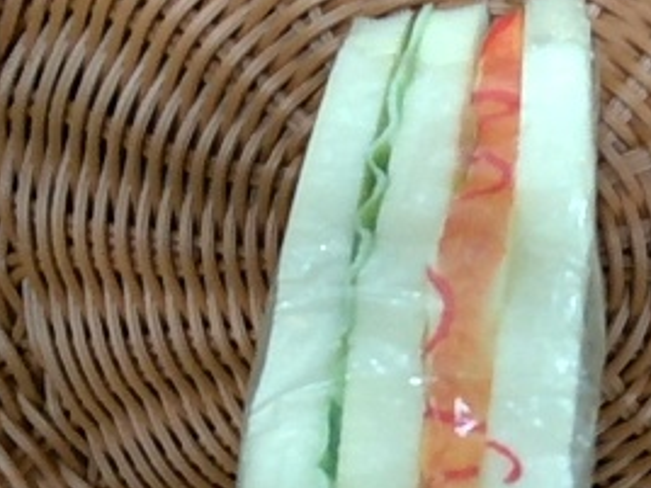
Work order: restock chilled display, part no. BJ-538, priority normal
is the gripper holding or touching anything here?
No gripper is visible in the photo, so nothing can be seen being held or touched.
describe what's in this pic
A sandwich with green and orange fillings, wrapped in clear plastic, is lying on a brown woven wicker surface.
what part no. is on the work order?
BJ-538
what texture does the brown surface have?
It has a woven wicker texture with curved, interlaced strands.
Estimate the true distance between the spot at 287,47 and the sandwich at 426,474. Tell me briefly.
Around 10.6 cm.
